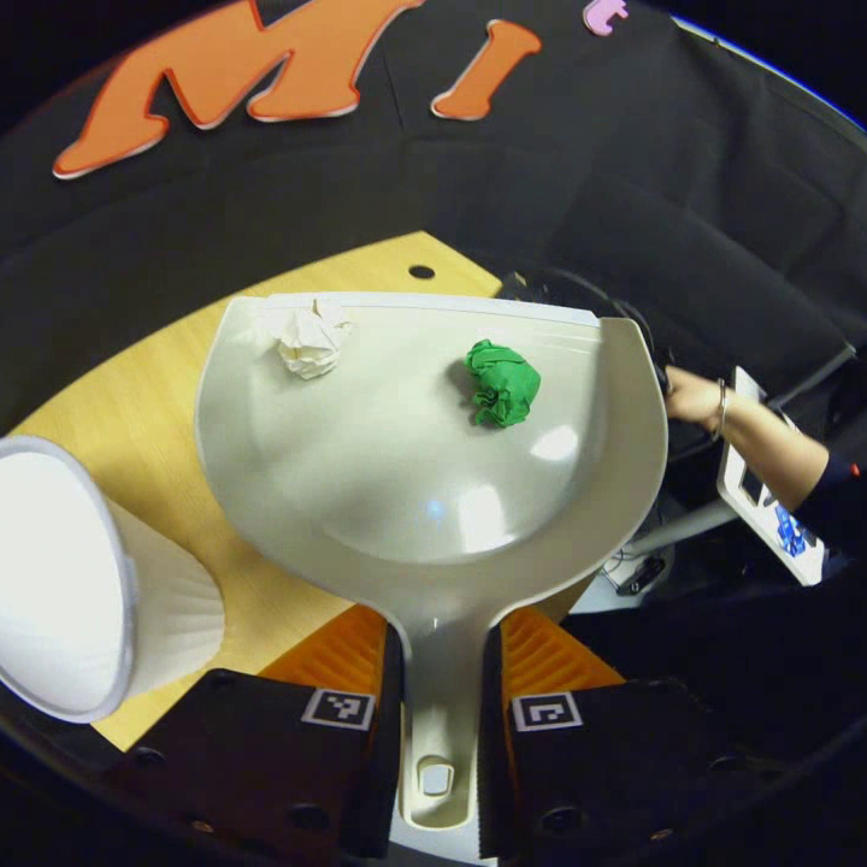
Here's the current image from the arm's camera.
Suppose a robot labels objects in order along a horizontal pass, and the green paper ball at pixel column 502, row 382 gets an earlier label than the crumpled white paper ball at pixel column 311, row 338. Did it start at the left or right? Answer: Right
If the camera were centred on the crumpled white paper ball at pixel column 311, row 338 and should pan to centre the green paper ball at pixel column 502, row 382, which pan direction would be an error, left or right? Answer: Left
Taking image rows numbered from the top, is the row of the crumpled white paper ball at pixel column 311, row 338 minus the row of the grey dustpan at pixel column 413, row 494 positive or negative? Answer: Negative
